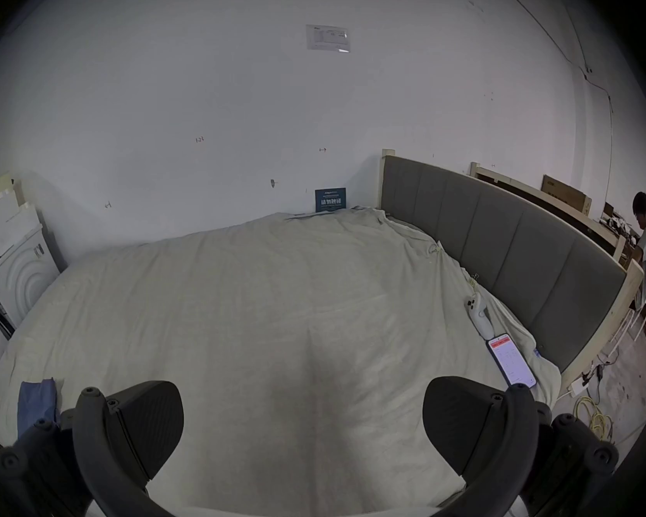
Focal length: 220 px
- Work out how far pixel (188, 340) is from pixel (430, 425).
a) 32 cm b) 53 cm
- b)
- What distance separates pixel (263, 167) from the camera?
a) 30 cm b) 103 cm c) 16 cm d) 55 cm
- b)
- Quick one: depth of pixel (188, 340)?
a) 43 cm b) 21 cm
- a)
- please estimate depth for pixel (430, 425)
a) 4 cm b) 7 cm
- b)
